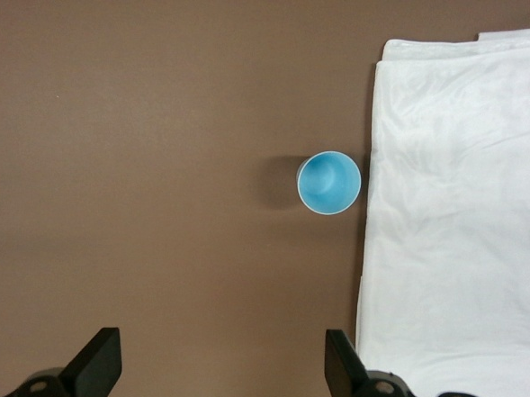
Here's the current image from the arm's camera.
- How far forward must the end effector still travel before its fingertips draw even with the blue cup at pixel column 327, row 183?
- roughly 34.1 centimeters
- Determine the vertical component, in the gripper camera image, of the blue cup at pixel column 327, row 183's offset from the gripper's pointing line.
- up: 8.5 centimeters
